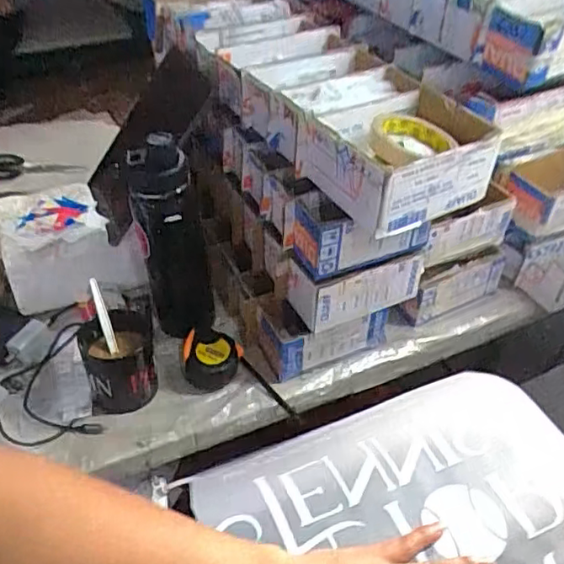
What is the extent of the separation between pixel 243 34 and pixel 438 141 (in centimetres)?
31.3

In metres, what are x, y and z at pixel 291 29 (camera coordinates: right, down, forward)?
(0.014, -0.357, 0.832)

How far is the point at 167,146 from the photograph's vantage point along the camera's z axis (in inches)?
25.62

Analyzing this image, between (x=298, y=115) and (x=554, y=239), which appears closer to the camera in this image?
(x=298, y=115)

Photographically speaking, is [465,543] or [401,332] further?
[401,332]

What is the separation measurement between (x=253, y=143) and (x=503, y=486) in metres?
0.464

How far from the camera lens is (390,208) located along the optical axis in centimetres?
56.7

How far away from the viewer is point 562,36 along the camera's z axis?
600 mm

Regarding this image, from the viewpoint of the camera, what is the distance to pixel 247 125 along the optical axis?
757 millimetres

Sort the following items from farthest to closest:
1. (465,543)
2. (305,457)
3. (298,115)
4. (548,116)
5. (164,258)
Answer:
(164,258), (548,116), (298,115), (305,457), (465,543)

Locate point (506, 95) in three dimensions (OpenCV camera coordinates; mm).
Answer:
(239, -199, 628)

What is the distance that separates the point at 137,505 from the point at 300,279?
0.395 m

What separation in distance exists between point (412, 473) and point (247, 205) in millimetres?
401

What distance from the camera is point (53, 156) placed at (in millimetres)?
1283

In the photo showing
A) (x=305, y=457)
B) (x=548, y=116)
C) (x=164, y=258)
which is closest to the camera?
(x=305, y=457)

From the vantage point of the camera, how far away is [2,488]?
1.063 feet

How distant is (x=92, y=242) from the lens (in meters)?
0.789

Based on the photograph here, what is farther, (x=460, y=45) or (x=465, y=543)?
(x=460, y=45)

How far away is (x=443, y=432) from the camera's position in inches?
20.92

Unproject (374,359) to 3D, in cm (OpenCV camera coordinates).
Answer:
(12.3, 10.4, 78.9)

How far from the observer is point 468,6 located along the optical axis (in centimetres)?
66.0

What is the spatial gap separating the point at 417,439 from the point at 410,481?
4.1 centimetres

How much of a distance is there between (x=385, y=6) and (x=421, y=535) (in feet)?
2.000
